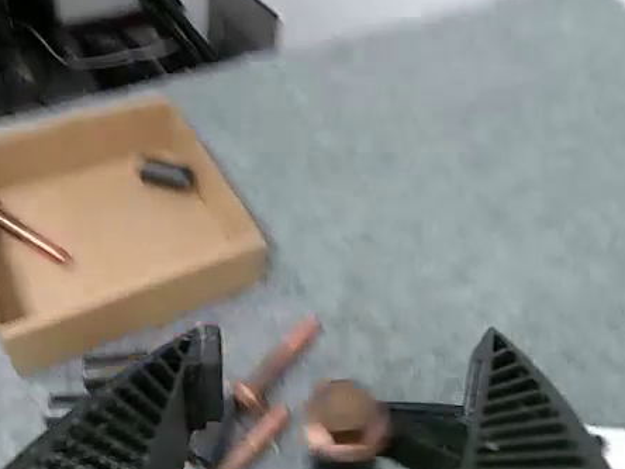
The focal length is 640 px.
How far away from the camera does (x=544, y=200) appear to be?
0.478 m

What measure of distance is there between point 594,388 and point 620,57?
0.362m

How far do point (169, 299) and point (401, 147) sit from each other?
9.26 inches

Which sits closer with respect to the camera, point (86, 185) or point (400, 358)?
point (400, 358)

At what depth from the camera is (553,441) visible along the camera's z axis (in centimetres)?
9.8

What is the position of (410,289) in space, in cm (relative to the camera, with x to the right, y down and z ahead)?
(6.2, 3.5, 41.7)

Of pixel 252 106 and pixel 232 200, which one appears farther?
pixel 252 106

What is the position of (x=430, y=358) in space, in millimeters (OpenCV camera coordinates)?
(68, 72, 381)

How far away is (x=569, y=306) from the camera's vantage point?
413mm

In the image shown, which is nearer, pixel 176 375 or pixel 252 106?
pixel 176 375

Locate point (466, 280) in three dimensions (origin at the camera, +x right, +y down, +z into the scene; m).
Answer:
(0.098, 0.030, 0.424)

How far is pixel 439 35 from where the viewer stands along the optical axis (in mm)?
631

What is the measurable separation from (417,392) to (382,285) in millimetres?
77

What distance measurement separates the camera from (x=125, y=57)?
1.715 meters

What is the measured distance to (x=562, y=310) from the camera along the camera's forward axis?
1.347 ft

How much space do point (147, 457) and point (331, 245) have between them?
13.89 inches

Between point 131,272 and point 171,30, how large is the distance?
1.517 meters

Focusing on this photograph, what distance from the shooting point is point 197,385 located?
117 mm

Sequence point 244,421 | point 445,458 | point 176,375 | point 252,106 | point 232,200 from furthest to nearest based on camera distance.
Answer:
point 252,106 > point 232,200 > point 244,421 > point 445,458 > point 176,375

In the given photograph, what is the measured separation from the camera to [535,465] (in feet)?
0.310

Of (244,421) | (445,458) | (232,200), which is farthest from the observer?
(232,200)

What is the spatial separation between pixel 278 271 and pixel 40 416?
16.9cm

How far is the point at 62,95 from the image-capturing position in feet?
5.294
